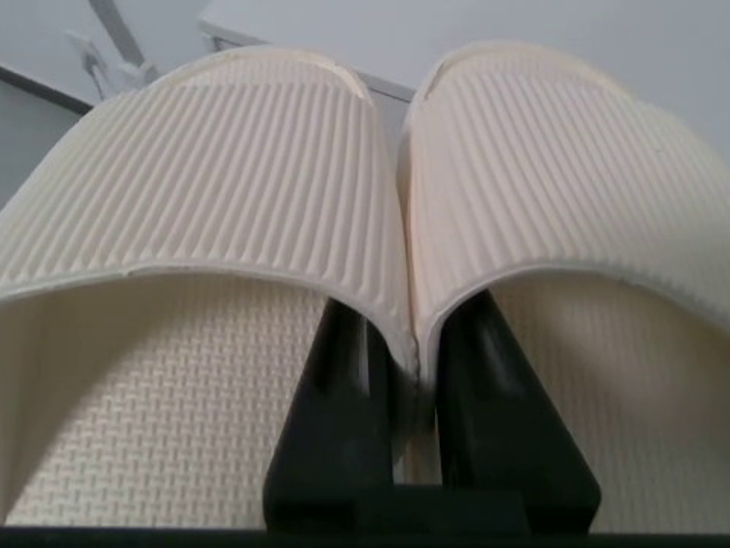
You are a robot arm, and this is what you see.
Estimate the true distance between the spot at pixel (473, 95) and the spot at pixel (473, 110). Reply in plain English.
roughly 1.1 centimeters
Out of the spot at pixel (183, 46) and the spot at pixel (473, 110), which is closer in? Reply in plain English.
Looks like the spot at pixel (473, 110).
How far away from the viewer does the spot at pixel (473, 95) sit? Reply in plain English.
It's 14.2 centimeters away.
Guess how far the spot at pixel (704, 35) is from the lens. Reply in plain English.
The spot at pixel (704, 35) sits about 34.9 centimeters away.
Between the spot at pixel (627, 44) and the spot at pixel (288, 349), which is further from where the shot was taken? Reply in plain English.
The spot at pixel (627, 44).
